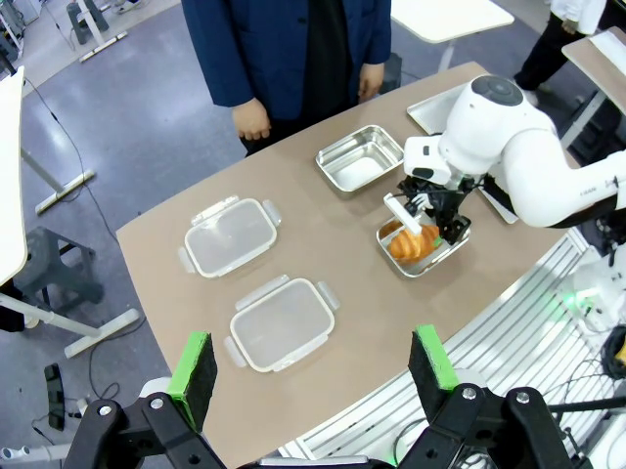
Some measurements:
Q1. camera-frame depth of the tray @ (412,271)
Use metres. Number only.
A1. 0.719

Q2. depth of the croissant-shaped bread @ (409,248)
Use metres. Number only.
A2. 0.703

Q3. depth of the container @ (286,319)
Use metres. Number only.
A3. 0.685

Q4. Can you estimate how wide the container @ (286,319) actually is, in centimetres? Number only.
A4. 16.3

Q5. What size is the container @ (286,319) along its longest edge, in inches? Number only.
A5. 9.4

